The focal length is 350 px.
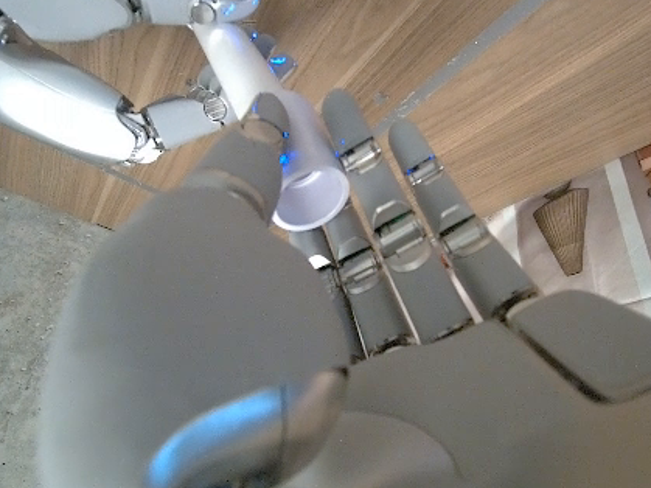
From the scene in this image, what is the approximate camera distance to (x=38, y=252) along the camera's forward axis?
0.708 m

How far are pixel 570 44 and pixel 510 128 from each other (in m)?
0.105

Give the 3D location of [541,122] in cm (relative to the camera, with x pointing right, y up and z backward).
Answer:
(27.2, 14.0, -42.4)

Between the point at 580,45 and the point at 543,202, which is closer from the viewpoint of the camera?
the point at 580,45

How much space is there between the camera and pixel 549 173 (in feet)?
1.607

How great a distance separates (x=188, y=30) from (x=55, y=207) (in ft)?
1.779

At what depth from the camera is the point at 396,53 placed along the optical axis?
0.381 meters

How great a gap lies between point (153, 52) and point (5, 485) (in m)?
0.672

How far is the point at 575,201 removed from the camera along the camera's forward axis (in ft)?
1.569

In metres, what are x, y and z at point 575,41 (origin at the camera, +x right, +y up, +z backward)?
(0.255, 0.188, -0.345)

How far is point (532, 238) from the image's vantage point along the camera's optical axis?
517mm

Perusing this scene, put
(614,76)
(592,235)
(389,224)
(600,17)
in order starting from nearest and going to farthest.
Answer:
(389,224)
(600,17)
(614,76)
(592,235)

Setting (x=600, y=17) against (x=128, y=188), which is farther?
(x=128, y=188)

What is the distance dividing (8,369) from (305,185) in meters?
0.767

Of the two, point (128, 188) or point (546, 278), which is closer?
point (546, 278)

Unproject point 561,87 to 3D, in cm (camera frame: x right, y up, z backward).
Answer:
(27.0, 16.3, -38.6)

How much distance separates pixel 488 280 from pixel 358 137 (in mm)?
68

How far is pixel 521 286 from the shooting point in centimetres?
9.3

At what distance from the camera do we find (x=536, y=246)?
0.506 meters

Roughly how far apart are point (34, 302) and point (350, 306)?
2.582 feet

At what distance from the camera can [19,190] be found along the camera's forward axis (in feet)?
2.309

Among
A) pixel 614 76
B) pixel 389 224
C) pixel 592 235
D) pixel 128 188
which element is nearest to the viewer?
pixel 389 224

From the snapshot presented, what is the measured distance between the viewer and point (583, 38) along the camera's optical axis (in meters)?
0.341
